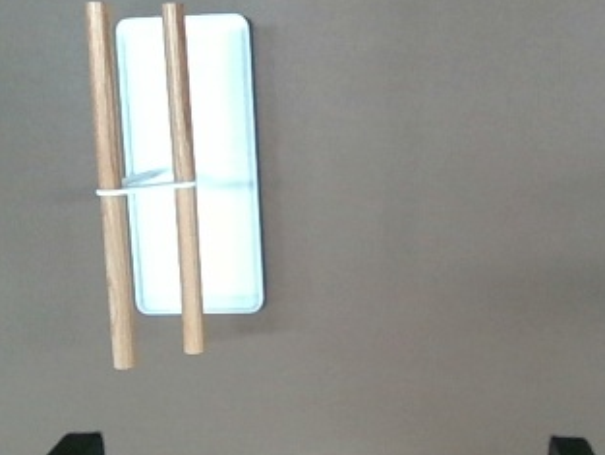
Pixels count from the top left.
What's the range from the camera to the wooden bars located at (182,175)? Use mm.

512

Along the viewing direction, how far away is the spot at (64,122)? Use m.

0.627

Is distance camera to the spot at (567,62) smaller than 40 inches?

Yes.

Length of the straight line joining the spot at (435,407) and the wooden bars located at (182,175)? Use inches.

11.4

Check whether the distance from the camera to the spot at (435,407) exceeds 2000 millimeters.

No.

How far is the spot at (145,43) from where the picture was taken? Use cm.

60.3

